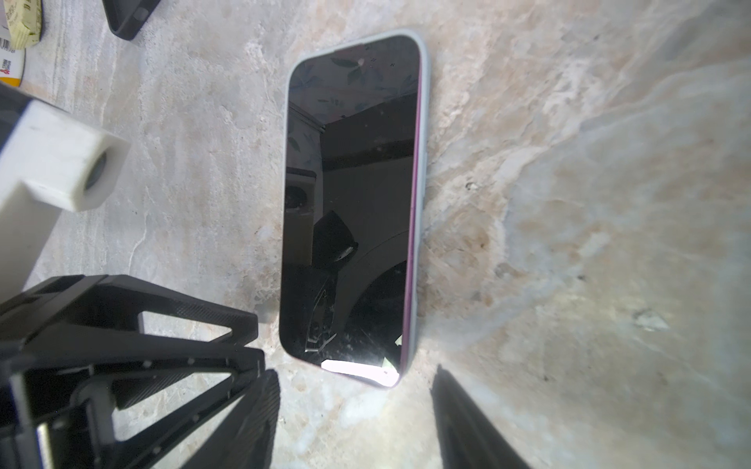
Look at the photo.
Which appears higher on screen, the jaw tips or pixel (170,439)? The jaw tips
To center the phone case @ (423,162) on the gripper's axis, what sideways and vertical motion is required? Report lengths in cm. Right 3.2 centimeters, up 6.1 centimeters
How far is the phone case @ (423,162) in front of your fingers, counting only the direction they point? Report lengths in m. About 0.058 meters
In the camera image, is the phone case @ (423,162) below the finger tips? No
